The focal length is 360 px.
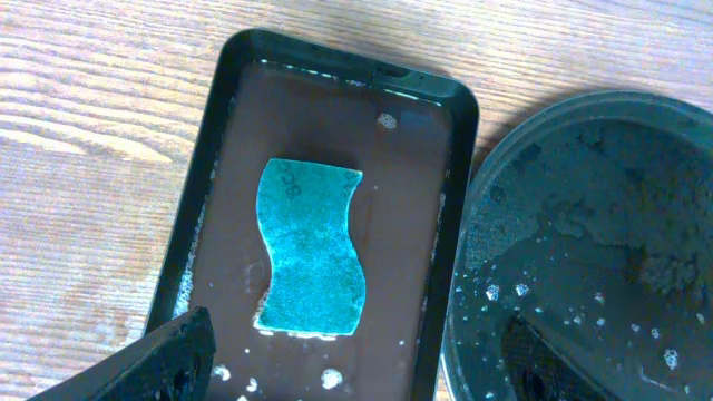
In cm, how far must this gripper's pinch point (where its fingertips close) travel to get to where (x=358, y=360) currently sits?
18.6

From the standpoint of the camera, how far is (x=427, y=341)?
0.265 metres

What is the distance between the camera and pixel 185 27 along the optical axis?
11.05 inches

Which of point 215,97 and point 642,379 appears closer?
point 215,97

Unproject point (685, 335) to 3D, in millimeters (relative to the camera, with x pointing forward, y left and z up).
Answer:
(300, -272, -112)

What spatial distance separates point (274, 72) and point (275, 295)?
0.166 metres

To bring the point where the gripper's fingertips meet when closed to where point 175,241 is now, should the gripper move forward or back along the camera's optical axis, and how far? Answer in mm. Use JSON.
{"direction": "forward", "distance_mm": 134}

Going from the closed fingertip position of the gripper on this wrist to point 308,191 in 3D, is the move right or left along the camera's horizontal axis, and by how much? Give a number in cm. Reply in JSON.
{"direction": "left", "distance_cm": 3.5}

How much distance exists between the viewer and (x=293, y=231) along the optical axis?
0.244m

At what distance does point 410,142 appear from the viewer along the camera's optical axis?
0.289m

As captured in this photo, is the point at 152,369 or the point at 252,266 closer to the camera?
the point at 152,369

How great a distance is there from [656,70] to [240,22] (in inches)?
14.97

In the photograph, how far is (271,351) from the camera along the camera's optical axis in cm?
25.4

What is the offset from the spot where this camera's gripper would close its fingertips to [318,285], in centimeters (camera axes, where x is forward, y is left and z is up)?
(14.8, 2.8, -2.3)

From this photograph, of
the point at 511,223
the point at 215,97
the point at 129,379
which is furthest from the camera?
the point at 511,223

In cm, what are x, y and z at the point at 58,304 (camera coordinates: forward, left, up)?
(24.5, 20.7, -7.1)

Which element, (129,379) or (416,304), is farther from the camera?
(416,304)

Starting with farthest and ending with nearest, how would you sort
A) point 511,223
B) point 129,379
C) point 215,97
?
1. point 511,223
2. point 215,97
3. point 129,379

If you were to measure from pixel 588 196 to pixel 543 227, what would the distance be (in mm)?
52

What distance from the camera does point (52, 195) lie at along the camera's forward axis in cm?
25.3

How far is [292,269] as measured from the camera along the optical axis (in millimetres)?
242

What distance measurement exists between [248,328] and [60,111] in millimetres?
208

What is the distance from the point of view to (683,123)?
0.318 m

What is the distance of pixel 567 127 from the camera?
0.305m

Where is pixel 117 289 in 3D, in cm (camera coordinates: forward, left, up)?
(25.1, 17.0, -6.1)

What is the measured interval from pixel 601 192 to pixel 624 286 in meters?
0.081

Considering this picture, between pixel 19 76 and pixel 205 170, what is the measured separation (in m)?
0.155
